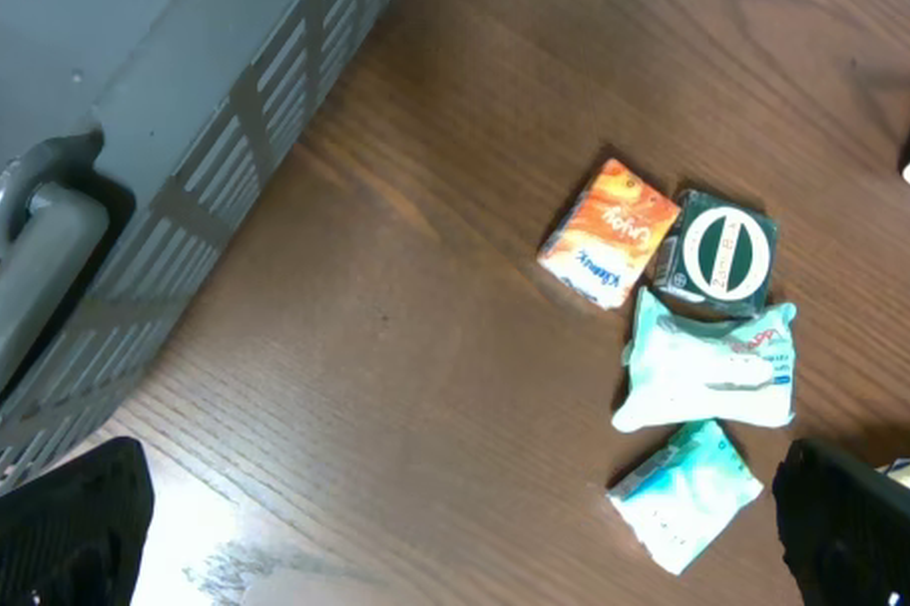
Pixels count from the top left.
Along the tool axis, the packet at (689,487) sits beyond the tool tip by 19 cm.
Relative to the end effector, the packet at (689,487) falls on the right.
